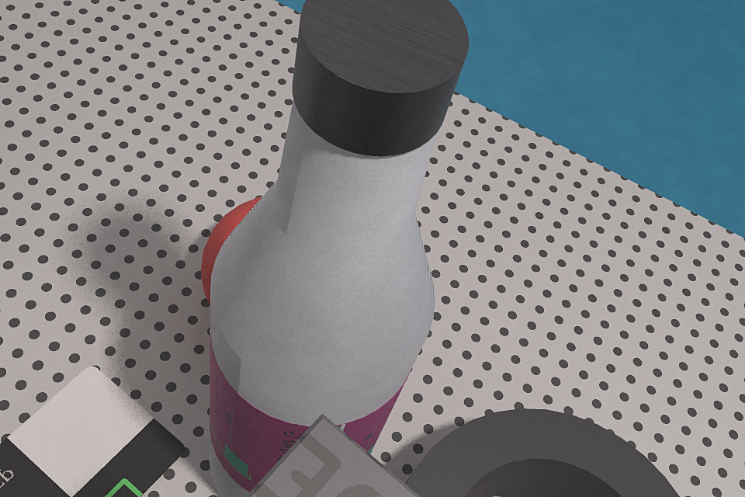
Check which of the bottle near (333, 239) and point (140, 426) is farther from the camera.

point (140, 426)

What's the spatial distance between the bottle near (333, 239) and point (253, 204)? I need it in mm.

168 mm

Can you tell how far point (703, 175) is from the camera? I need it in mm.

1519 mm

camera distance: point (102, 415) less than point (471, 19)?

yes

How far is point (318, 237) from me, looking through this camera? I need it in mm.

180 mm

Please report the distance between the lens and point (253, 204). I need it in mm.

341 mm

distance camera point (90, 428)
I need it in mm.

335 mm

